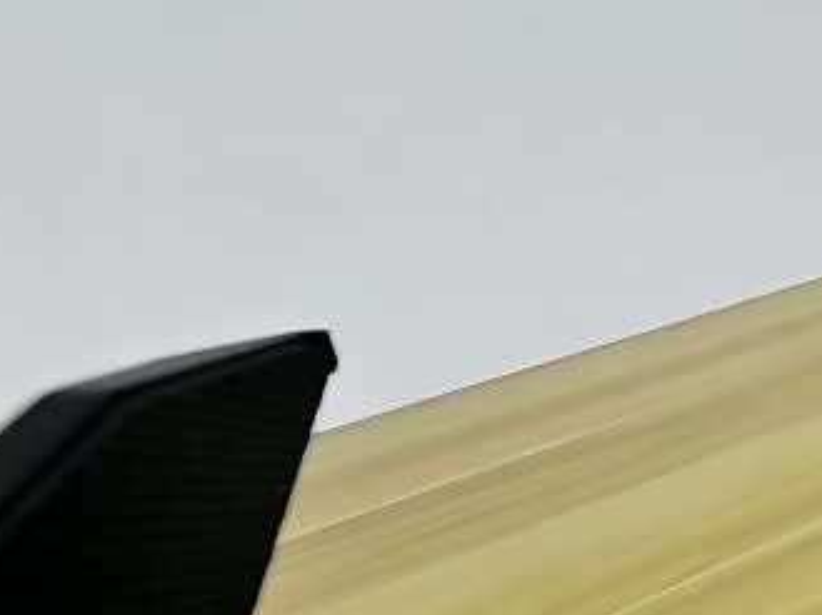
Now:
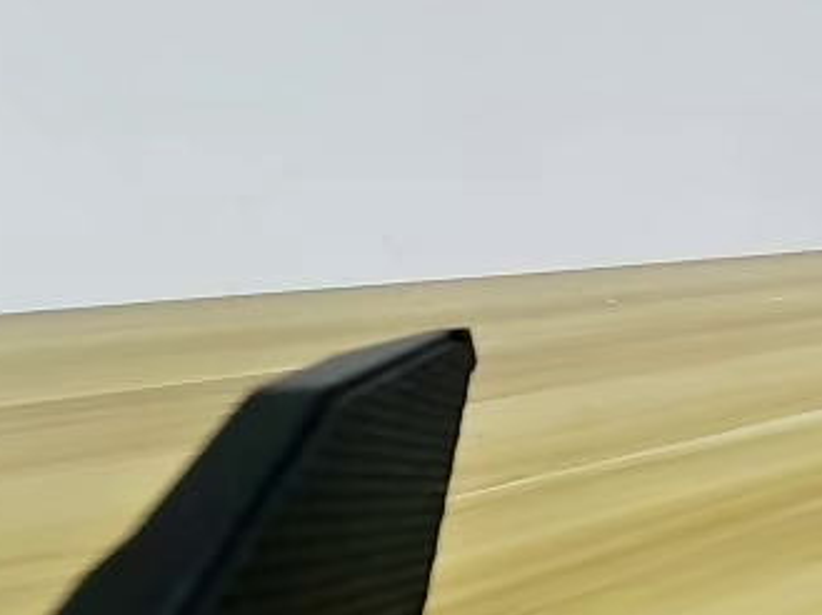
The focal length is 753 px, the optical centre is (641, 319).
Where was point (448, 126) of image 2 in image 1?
[560, 202]
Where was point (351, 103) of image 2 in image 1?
[467, 205]
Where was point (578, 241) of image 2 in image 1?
[711, 282]
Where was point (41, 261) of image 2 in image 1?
hidden
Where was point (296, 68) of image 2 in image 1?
[412, 186]
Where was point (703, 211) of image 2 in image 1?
out of view
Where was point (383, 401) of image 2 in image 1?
on the gripper
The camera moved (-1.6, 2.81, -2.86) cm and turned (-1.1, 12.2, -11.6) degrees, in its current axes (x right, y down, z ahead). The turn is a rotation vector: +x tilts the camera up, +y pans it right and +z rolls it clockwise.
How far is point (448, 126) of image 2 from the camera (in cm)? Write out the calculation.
In image 1: (560, 202)
Lens distortion: small
With the camera's turn undone = (560, 202) rotated by (1.1, -12.2, 11.6) degrees = (421, 150)
Shift in x = 421 - 448 = -27 px
Pixels from centre = 421 - 641 = -220 px
Depth = (focal length × move right - pixels from centre × move ahead) / shift = (753 × (-1.6) - (-220) × (-2.86)) / (-27) = (-1204.8 - 629.2) / (-27) = -1834 / (-27) = 67.9 cm
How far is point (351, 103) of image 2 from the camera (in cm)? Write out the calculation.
In image 1: (467, 205)
Lens distortion: small
With the camera's turn undone = (467, 205) rotated by (1.1, -12.2, 11.6) degrees = (318, 129)
Shift in x = 318 - 351 = -33 px
Pixels from centre = 318 - 641 = -323 px
Depth = (focal length × move right - pixels from centre × move ahead) / shift = (753 × (-1.6) - (-323) × (-2.86)) / (-33) = (-1204.8 - 923.78) / (-33) = -2128.58 / (-33) = 64.5 cm
